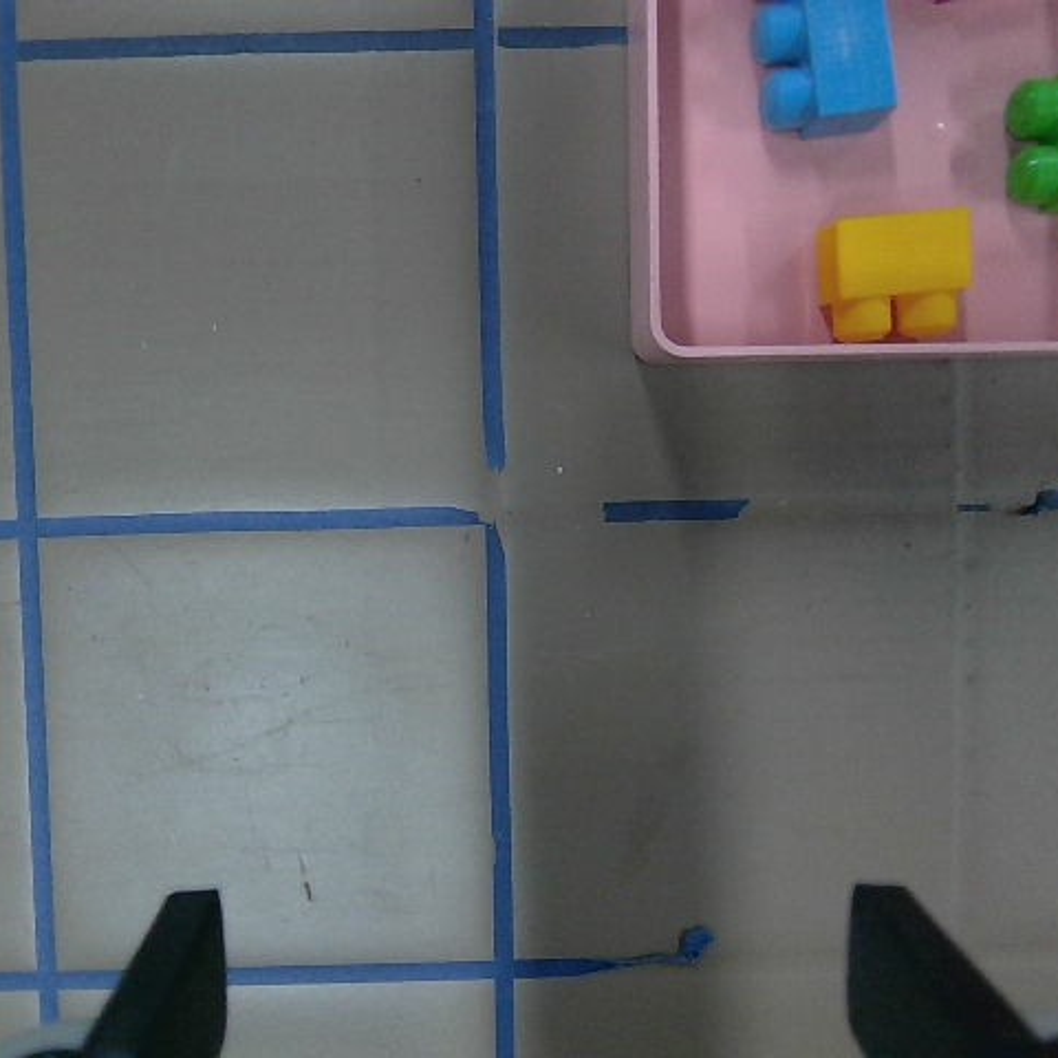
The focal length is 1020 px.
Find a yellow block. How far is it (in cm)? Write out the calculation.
Location: (893, 270)
Endpoints: (818, 280), (972, 272)
Size in pixels = sqrt((972 - 818)^2 + (280 - 272)^2) = 154 px
Actual size: about 6.9 cm
Distance from the camera = focal length * actual size / size in pixels = 1020 * 6.9 / 154 = 45.7 cm
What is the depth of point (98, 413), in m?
0.520
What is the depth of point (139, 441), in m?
0.521
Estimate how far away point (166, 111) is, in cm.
51.2
